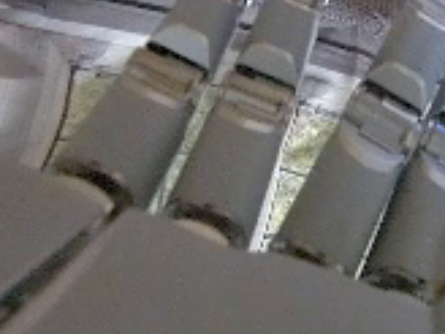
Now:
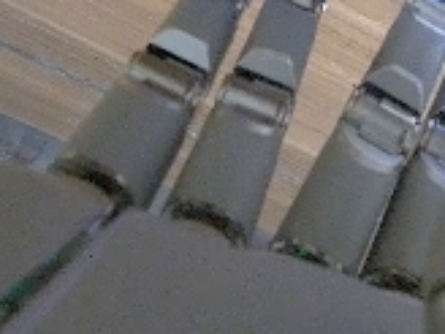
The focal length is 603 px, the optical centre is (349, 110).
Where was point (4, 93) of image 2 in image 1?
out of view
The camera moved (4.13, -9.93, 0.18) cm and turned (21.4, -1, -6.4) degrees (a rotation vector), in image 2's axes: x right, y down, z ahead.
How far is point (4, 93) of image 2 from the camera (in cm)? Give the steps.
Same point in image 1: out of view, so can't triangulate
Depth by eye ≈ 56.9 cm
